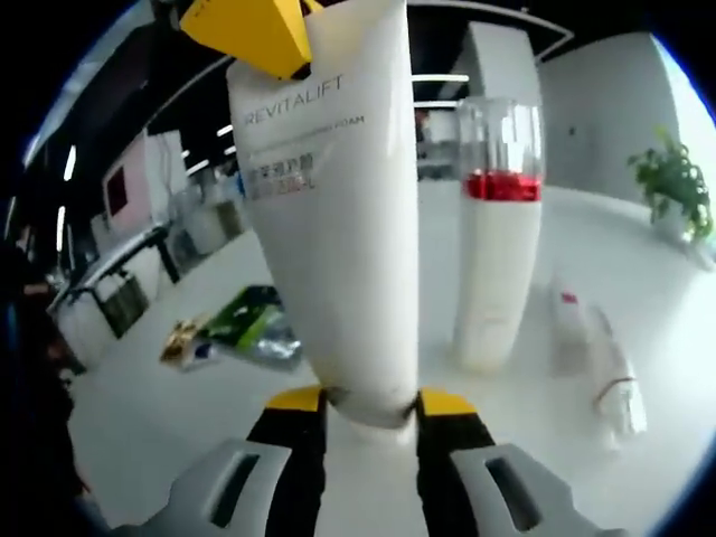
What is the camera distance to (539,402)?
0.372 ft

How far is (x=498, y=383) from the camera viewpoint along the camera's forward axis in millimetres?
137

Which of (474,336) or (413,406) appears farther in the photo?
(474,336)

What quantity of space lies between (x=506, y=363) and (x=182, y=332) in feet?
1.126

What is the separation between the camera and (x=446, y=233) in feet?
1.231

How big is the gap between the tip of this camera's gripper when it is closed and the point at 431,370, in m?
0.045

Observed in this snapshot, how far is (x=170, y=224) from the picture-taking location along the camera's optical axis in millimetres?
2332

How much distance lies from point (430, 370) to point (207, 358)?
21.3 cm

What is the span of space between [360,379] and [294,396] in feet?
0.103

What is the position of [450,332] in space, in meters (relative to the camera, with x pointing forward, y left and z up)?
(0.188, -0.065, -0.044)

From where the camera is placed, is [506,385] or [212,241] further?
[212,241]

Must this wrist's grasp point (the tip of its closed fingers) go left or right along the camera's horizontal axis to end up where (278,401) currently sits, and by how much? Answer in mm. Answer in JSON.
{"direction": "left", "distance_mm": 50}

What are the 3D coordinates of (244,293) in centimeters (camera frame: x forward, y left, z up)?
(29.3, 17.5, -1.9)

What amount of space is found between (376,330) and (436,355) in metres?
0.116

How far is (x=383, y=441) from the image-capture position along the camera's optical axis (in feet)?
0.382

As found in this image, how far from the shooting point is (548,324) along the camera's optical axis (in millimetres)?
169

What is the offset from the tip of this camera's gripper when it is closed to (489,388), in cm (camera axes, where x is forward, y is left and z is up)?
(0.7, -6.8, -1.8)

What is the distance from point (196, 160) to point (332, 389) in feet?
14.217

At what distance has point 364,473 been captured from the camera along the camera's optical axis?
0.328 ft

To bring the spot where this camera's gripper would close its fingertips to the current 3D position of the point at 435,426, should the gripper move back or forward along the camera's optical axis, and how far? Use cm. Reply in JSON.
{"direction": "back", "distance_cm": 5.9}

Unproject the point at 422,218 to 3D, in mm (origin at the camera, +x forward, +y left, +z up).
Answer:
(461, -101, 122)

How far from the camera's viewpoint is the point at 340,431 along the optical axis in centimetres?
12.7

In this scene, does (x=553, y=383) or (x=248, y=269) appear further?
(x=248, y=269)

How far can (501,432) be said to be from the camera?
0.105 meters

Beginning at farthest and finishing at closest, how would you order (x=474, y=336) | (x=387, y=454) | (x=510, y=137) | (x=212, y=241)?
(x=212, y=241) > (x=474, y=336) > (x=387, y=454) > (x=510, y=137)

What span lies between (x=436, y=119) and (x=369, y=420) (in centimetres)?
378.0

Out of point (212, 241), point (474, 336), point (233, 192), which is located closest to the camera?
point (474, 336)
